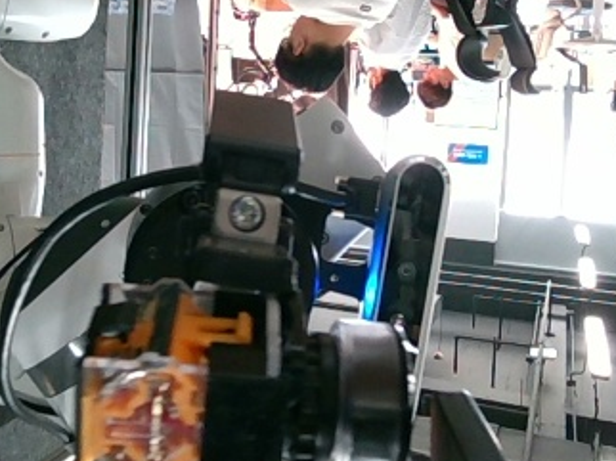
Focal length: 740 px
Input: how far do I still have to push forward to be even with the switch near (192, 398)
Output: 0.8 cm
